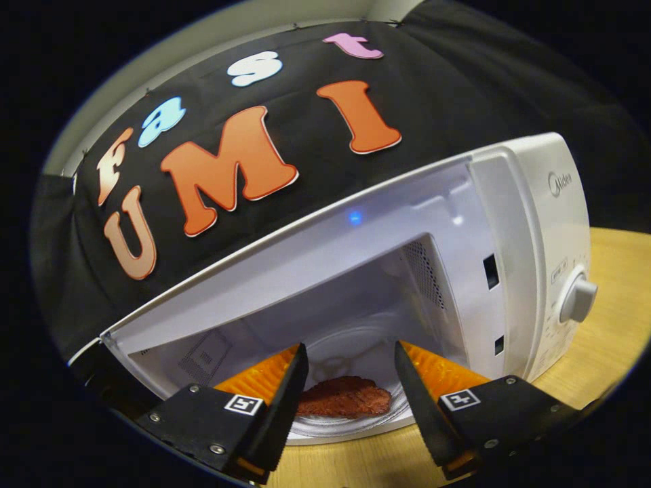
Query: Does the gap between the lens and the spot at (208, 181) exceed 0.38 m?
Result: Yes.
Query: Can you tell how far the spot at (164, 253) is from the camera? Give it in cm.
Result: Somewhere near 53.6 cm.
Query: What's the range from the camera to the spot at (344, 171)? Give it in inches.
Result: I'd estimate 21.1 in.
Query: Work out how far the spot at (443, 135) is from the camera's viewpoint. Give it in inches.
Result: Approximately 20.4 in.
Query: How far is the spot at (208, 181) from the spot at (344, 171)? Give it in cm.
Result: ~38.1 cm
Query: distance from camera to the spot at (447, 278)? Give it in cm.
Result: That's 9.5 cm.
